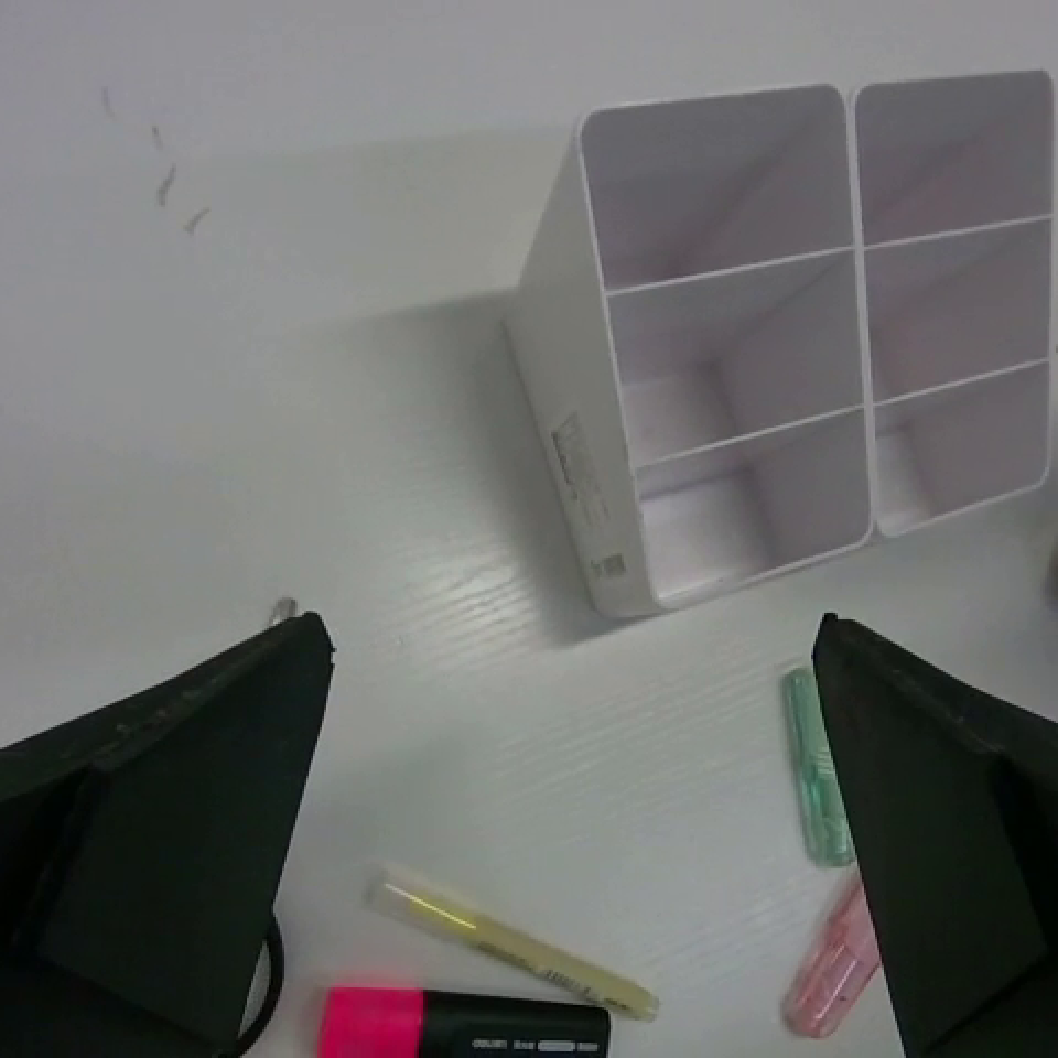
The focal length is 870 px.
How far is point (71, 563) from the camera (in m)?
0.302
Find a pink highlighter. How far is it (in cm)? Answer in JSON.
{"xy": [843, 959], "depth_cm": 35.9}
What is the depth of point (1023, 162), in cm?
32.8
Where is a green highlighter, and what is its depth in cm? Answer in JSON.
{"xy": [823, 805], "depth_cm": 37.1}
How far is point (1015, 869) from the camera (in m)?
0.078
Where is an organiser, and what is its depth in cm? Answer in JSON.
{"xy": [779, 320], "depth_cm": 33.9}
